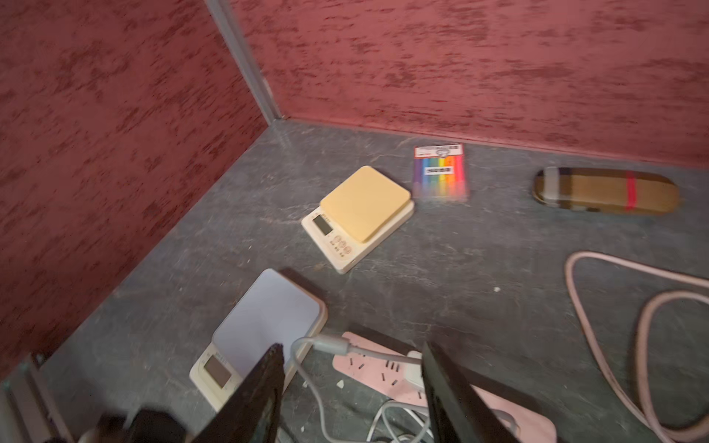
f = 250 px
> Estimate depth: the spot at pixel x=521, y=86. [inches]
I'd say 16.7 in.
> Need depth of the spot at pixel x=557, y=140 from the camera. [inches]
Approximately 18.1 in.
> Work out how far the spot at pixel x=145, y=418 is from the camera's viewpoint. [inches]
6.5 in, roughly.
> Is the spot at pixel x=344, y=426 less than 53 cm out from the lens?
yep
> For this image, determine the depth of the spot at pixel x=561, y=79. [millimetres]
I'd estimate 391 mm.
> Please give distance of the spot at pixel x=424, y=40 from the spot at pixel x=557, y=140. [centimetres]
About 30.0 cm.
